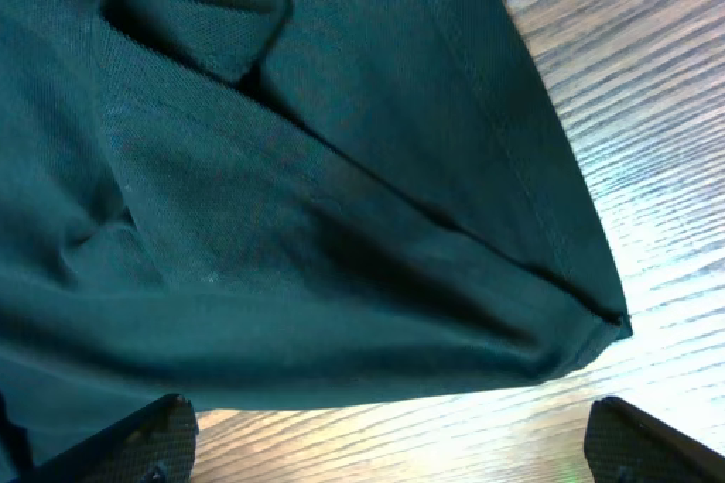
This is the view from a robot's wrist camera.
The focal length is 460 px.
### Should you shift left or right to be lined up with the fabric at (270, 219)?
left

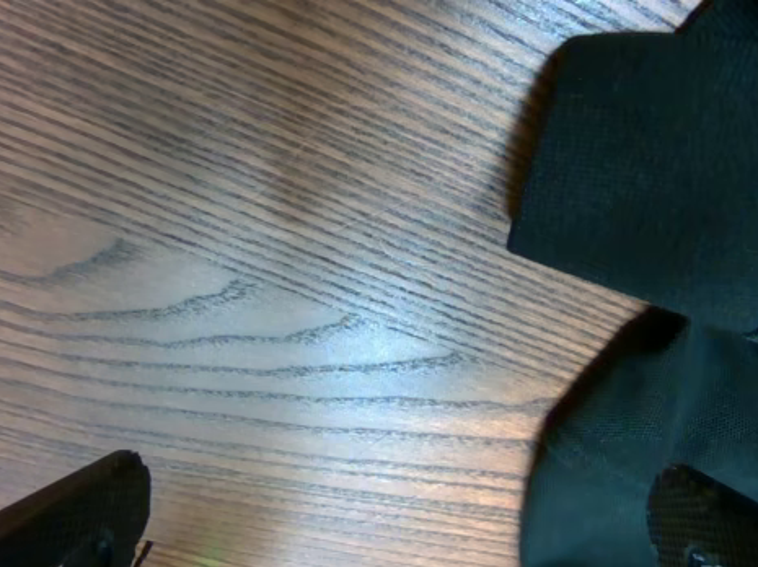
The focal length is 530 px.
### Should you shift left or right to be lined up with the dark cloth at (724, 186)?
right

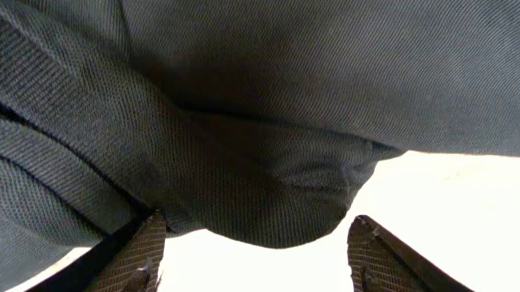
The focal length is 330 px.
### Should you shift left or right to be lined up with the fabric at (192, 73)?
left

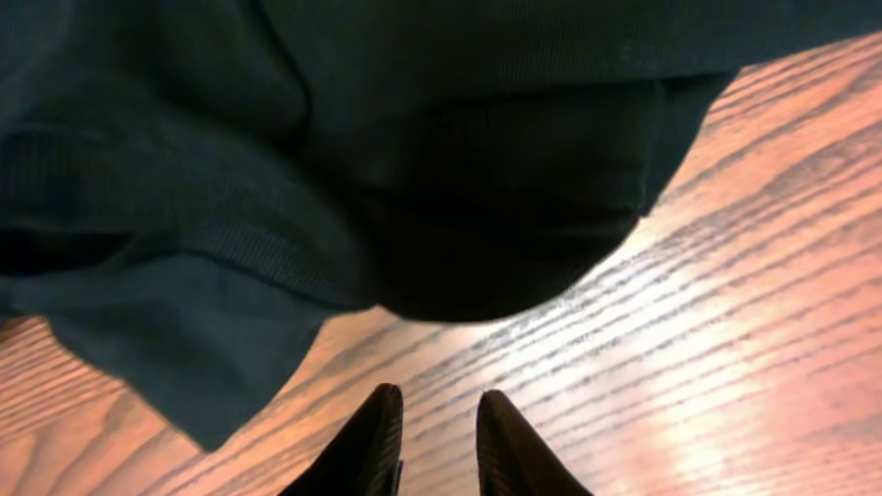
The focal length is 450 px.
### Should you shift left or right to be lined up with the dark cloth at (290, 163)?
left

